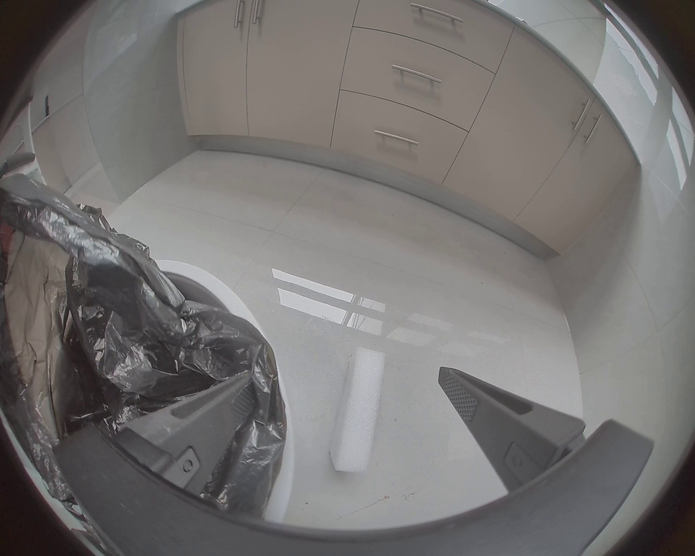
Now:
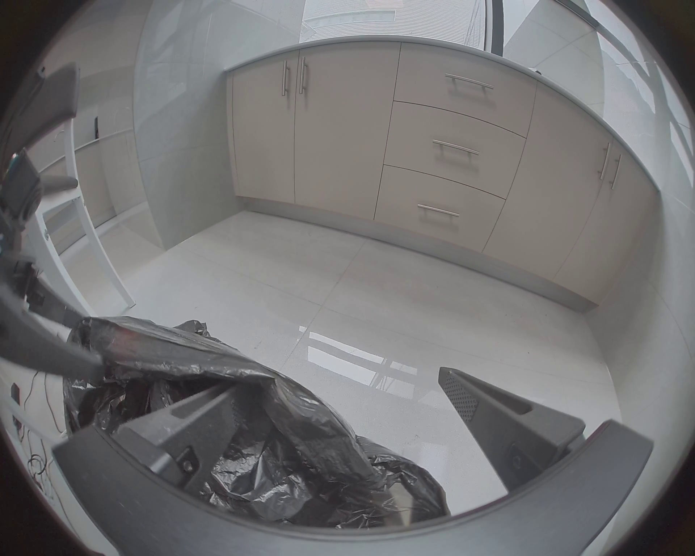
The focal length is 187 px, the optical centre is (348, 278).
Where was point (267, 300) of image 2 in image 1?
[219, 230]
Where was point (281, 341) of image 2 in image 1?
[231, 266]
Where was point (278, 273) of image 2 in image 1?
[230, 205]
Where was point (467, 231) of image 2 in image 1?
[426, 161]
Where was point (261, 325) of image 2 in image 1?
[212, 254]
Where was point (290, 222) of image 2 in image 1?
[245, 156]
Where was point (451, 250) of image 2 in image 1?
[411, 181]
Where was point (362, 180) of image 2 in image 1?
[318, 106]
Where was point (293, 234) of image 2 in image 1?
[247, 167]
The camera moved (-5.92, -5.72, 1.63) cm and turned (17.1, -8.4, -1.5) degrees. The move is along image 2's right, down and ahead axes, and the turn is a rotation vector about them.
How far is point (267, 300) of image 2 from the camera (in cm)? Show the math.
Match in image 1: (219, 230)
Lens distortion: too large to triangulate
Estimated depth ≈ 50.2 cm
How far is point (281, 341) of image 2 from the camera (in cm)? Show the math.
Match in image 1: (231, 266)
Lens distortion: too large to triangulate
Estimated depth ≈ 40.9 cm
